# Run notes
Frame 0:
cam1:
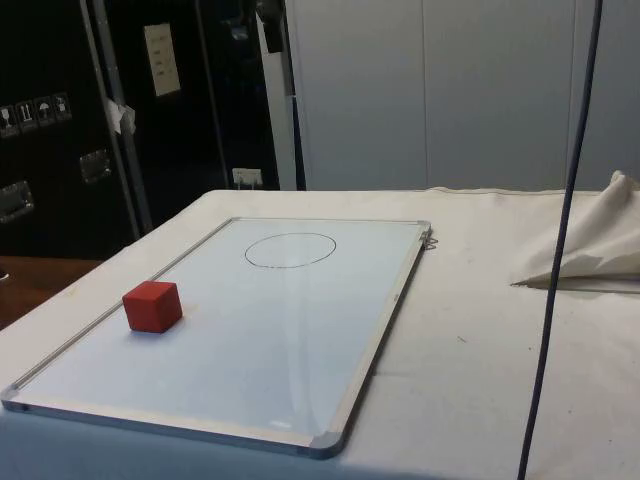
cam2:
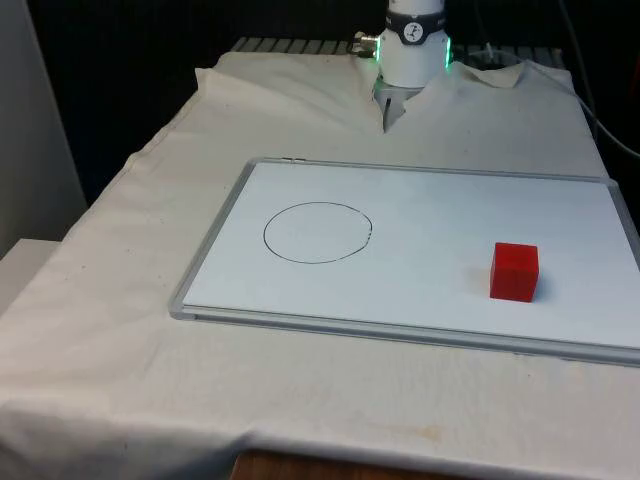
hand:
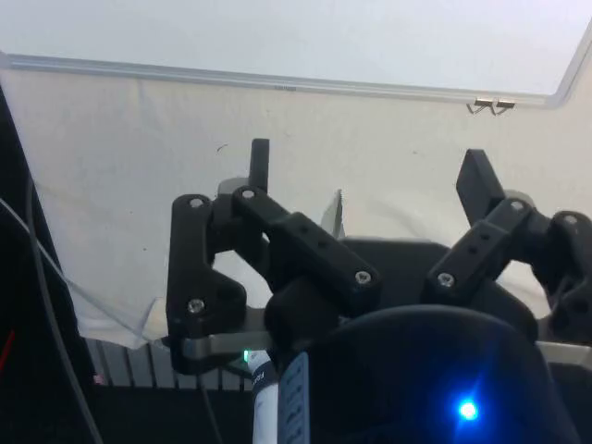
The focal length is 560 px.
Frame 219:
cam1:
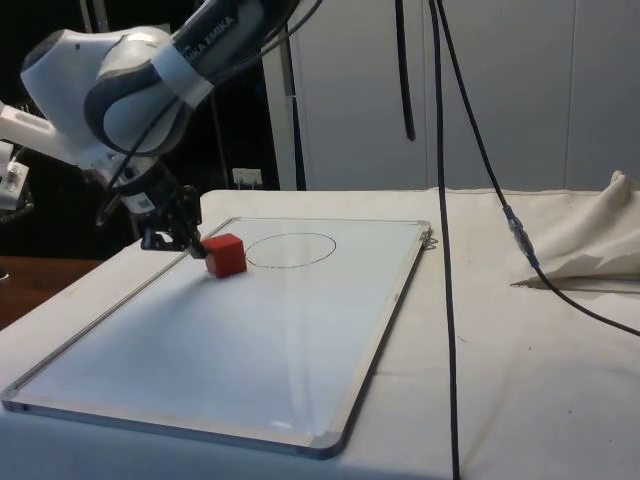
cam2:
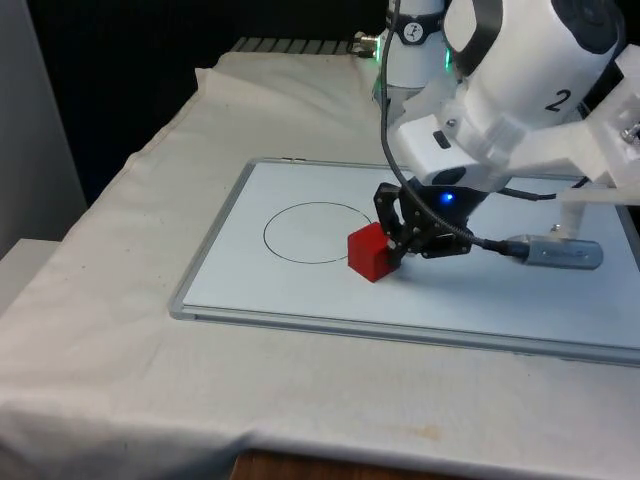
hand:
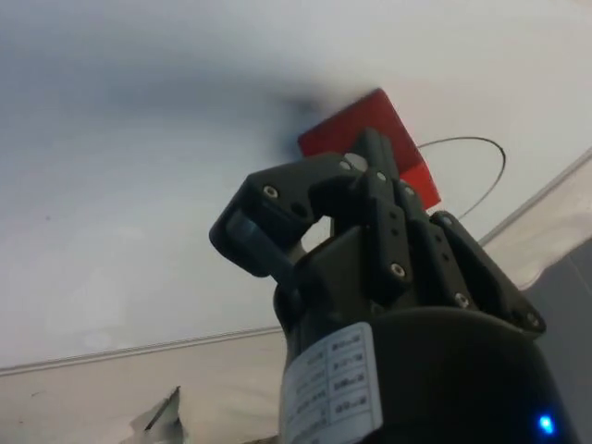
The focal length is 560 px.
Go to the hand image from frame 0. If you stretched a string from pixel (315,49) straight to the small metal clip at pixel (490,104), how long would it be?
It comes to 20.0cm.

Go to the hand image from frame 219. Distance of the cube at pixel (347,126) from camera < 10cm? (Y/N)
N

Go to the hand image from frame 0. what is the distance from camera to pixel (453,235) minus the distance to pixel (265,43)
Pixel (453,235) is 20.0cm farther back.

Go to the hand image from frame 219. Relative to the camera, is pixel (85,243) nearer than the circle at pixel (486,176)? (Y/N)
Y

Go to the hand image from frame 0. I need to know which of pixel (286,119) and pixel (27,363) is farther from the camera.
It's pixel (27,363).

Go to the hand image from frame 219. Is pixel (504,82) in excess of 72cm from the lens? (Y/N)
N

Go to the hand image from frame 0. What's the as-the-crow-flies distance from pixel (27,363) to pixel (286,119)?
Around 69.5cm.

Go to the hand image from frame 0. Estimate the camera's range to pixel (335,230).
Estimated at 75.2cm.

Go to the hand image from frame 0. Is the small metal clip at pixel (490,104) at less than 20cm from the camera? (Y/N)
N

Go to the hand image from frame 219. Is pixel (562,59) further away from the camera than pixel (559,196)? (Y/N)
N

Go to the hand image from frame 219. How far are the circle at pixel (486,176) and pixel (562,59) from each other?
Around 11.0cm, point to point.

